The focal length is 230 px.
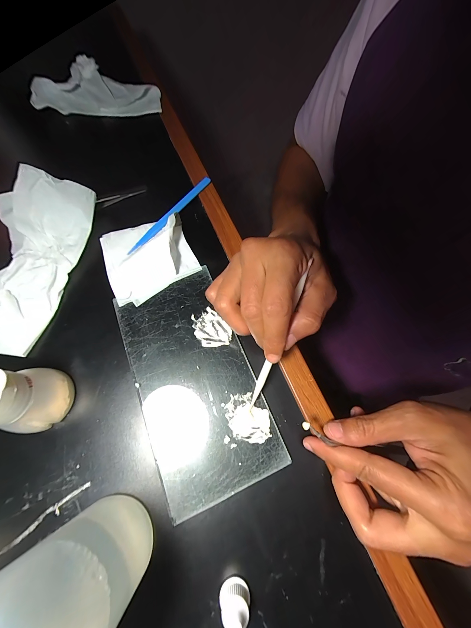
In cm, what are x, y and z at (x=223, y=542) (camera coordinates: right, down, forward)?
(-0.9, 17.0, 17.2)

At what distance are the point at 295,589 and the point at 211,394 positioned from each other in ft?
0.47

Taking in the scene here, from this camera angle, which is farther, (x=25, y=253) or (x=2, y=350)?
(x=25, y=253)

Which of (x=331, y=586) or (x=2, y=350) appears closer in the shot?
(x=331, y=586)

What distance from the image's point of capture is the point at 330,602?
0.16 metres

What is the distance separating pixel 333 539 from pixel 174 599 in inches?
4.70

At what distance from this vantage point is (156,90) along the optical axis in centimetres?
35.5

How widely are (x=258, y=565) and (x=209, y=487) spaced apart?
0.200ft

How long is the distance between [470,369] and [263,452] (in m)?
0.23

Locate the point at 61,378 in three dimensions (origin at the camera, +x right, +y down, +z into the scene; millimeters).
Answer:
(-151, 56, 201)

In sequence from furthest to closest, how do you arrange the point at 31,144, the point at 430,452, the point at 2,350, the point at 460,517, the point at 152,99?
the point at 31,144
the point at 152,99
the point at 2,350
the point at 430,452
the point at 460,517

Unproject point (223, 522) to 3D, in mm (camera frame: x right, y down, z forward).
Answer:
(-9, 159, 176)

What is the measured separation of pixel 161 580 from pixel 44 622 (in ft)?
0.30

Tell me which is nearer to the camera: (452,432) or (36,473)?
(452,432)

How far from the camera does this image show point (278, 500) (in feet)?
0.60

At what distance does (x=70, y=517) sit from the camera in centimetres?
17.3

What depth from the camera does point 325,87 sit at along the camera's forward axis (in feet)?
0.88

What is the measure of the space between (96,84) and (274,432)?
0.56 meters

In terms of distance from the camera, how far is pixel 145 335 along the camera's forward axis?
22.2 centimetres

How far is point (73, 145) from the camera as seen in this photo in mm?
413

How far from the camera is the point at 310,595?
161mm

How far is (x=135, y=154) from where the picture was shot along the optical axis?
0.46 metres

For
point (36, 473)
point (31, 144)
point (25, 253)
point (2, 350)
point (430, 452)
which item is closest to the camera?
point (430, 452)
